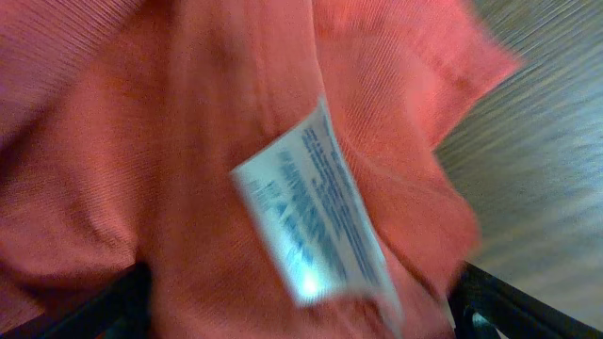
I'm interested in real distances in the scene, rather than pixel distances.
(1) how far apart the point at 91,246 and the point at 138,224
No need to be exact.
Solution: Approximately 14 millimeters.
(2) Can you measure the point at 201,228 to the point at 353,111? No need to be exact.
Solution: Close to 57 millimeters.
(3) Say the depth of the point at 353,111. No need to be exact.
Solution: 93 millimeters, roughly.
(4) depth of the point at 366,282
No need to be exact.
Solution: That's 90 millimeters.
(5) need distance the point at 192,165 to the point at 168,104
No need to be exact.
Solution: Roughly 20 millimeters in a straight line.
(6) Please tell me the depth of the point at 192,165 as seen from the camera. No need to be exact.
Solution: Close to 91 millimeters.
